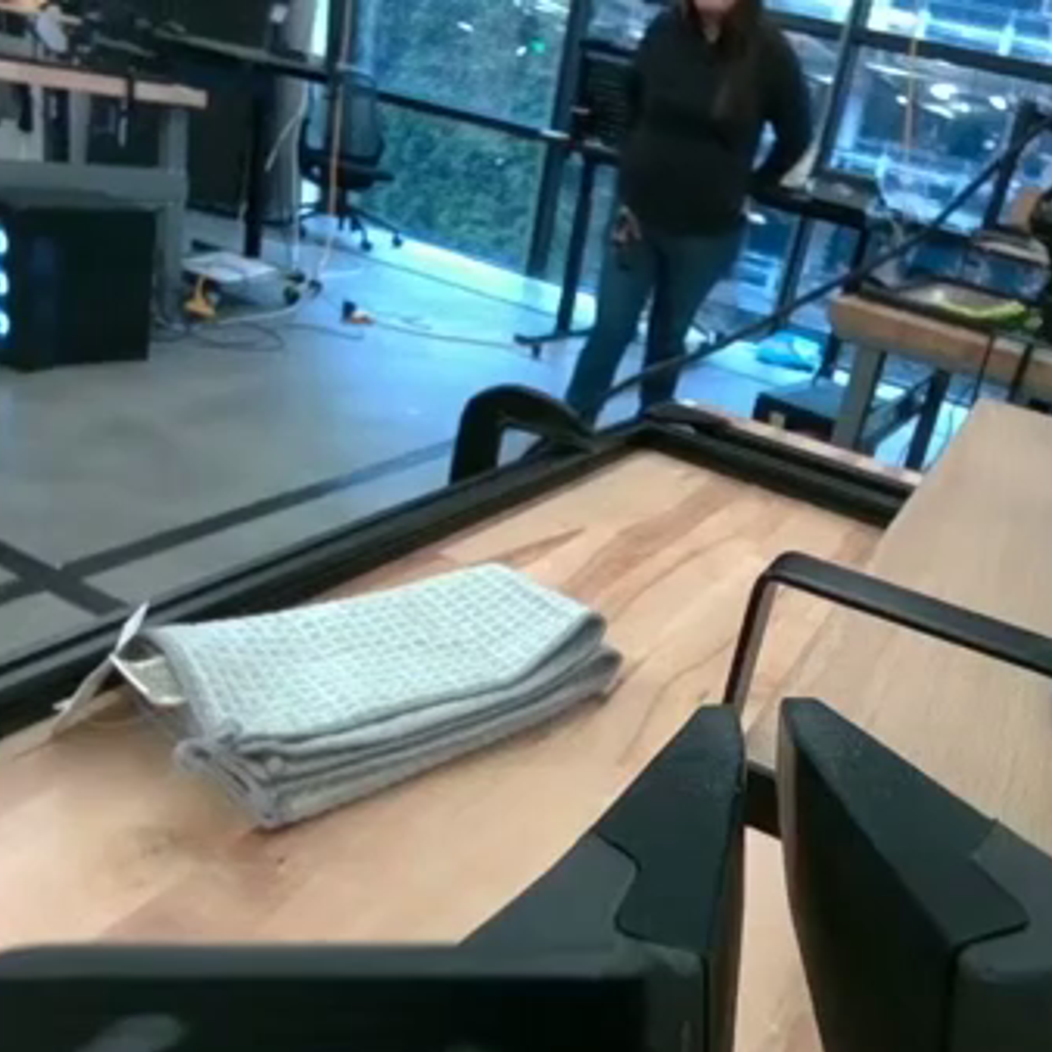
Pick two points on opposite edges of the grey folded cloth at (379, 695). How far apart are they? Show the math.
Physical size ≈ 18.3 cm
Endpoints: (177, 726), (617, 659)
Apparent size = sqrt((617 - 177)^2 + (726 - 659)^2) = 445 px
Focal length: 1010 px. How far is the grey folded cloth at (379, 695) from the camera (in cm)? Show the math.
Depth = focal length * physical size / apparent size = 1010 * 18.3 / 445 = 41.5 cm
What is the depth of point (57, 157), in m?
3.437
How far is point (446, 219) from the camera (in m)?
5.035
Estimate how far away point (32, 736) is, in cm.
35.2
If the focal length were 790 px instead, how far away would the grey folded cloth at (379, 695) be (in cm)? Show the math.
Depth = focal length * physical size / apparent size = 790 * 18.3 / 445 = 32.5 cm
